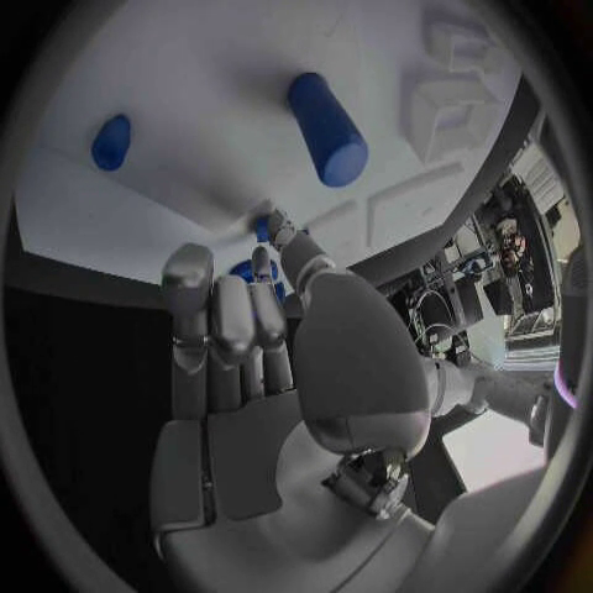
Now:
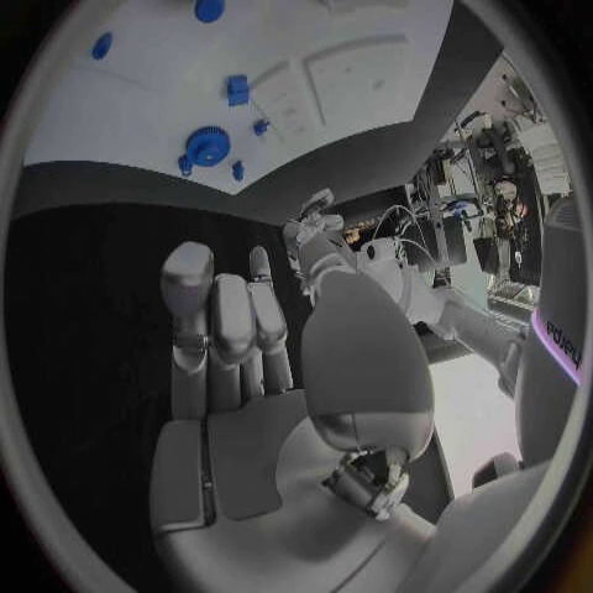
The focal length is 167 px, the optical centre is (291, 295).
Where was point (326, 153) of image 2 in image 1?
[362, 264]
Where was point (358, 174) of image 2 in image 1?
[385, 271]
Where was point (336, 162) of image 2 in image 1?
[369, 268]
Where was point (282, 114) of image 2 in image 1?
[336, 245]
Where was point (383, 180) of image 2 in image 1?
[405, 269]
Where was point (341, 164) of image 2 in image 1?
[372, 269]
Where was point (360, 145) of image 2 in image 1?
[393, 252]
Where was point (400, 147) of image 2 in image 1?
[427, 244]
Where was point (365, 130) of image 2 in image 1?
[402, 242]
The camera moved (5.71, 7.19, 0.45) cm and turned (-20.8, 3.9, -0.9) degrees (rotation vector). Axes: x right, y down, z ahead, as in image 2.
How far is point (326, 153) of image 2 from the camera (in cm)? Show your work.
Same point in image 1: (362, 264)
Lens distortion: too large to triangulate
Estimated depth ≈ 29.7 cm
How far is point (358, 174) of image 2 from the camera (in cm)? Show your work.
Same point in image 1: (385, 271)
Lens distortion: too large to triangulate
Estimated depth ≈ 42.7 cm
